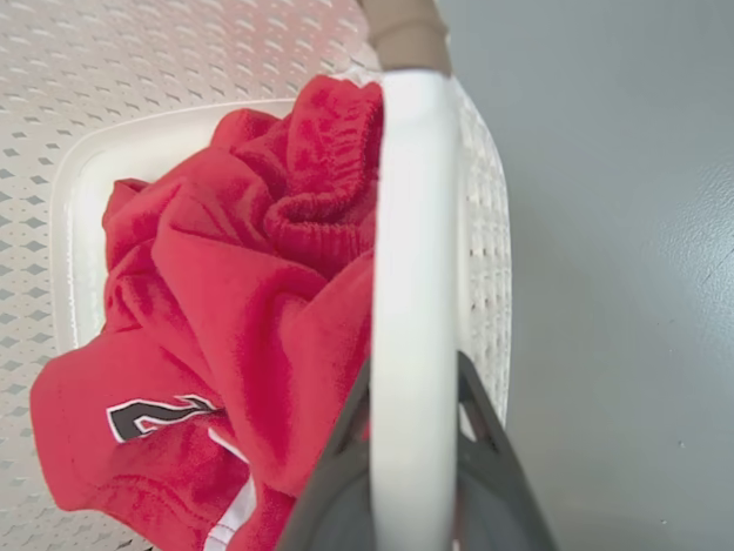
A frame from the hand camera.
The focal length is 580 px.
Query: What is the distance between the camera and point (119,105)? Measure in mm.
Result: I'd say 242 mm.
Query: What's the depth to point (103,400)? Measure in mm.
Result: The depth is 162 mm.
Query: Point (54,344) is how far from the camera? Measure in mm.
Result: About 284 mm.
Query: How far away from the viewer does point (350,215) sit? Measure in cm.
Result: Looks like 16.1 cm.
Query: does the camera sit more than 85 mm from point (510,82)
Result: Yes
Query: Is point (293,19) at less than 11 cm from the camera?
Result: No
